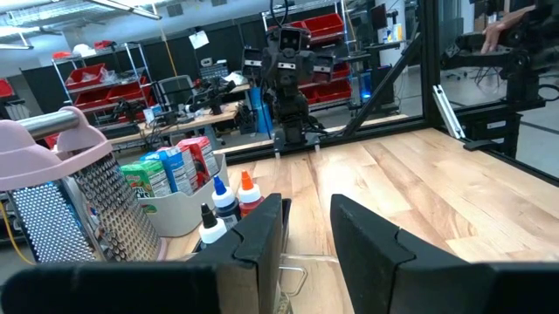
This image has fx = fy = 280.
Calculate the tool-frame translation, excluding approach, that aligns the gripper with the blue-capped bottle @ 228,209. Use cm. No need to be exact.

Shift 8 cm to the left and 13 cm down.

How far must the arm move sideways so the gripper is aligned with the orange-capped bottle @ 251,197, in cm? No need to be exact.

Should be 5 cm to the left.

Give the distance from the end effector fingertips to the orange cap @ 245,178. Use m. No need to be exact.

Something like 0.26 m.

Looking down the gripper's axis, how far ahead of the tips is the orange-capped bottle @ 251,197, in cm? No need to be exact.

Something like 23 cm.

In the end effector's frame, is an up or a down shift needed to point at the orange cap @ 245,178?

For pointing at the orange cap @ 245,178, the required vertical shift in the gripper's own frame is down.

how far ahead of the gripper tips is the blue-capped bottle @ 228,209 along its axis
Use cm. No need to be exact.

23 cm more.

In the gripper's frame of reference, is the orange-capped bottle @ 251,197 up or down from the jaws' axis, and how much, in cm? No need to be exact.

It's 11 cm down.

